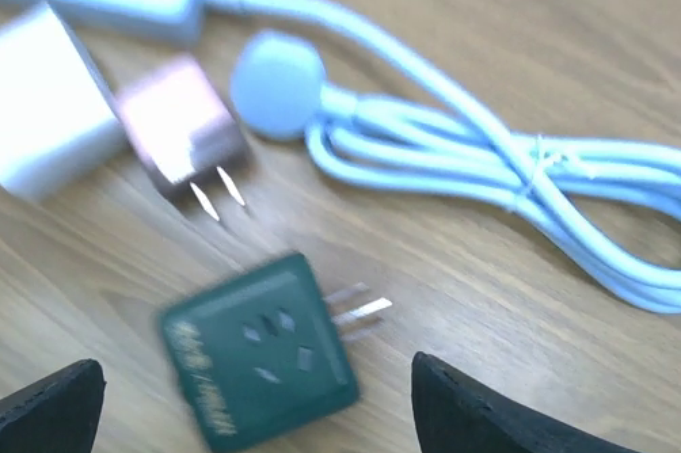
1. If the gripper must move away from the white adapter seen at (25, 92), should it shift right or left in this view? Answer in JSON.
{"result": "right"}
2. If you subtract the horizontal image position of the white adapter seen at (25, 92) from that of the dark green cube adapter seen at (254, 347), measured from the left edge, is the result positive? Answer in JSON.
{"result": "yes"}
